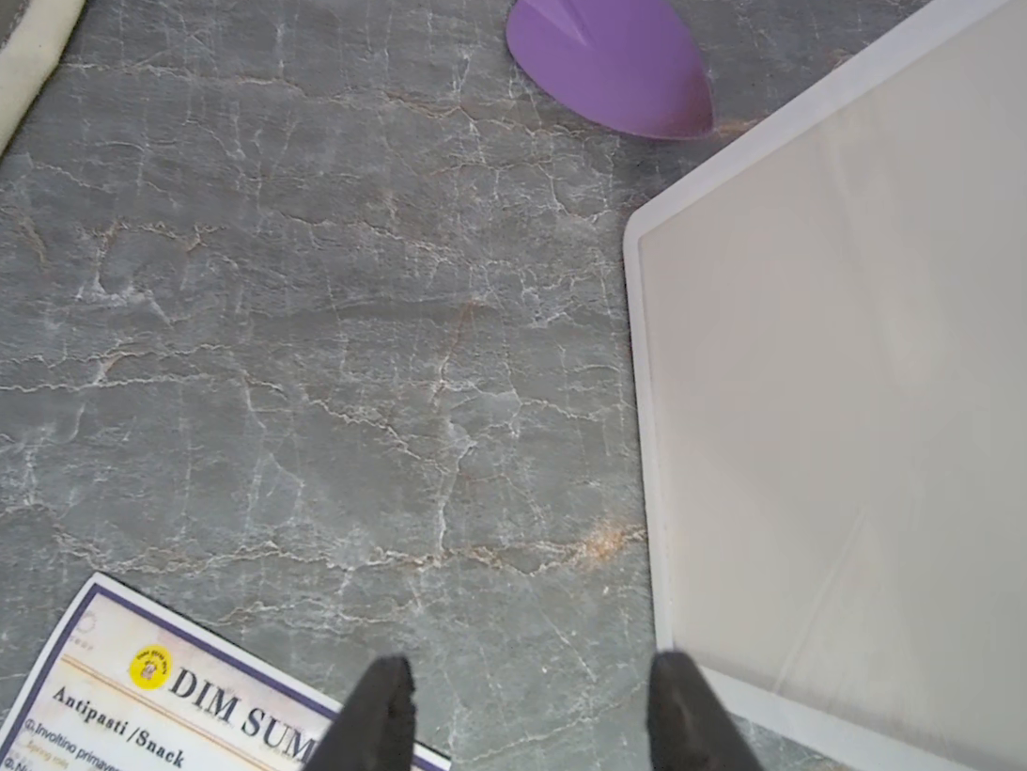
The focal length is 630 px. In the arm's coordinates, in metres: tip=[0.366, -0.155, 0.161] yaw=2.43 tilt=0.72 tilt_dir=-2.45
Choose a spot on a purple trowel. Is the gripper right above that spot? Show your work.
Purple trowel: pixel (605, 44)
Where the gripper would land: (459, 580)
Error right in the picture ≈ 0.059 m
Error up in the picture ≈ 0.209 m
Picture right, in the arm's axes = (cos(yaw), sin(yaw)) = (cos(2.43), sin(2.43)) = (-0.757, 0.653)
Picture up, in the arm's axes = (-sin(yaw), cos(yaw)) = (-0.653, -0.757)
Move = error right × picture right + error up × picture up = 0.059 × (-0.757, 0.653) + 0.209 × (-0.653, -0.757) = (-0.181, -0.120) m
Goal = tip + move = (0.366, -0.155) + (-0.181, -0.120) = (0.185, -0.275) m
Distance to move = √((-0.181)² + (-0.120)²) = 0.217 m
Lined up (within 0.02 m)? 0.217 ≥ 0.02, so no
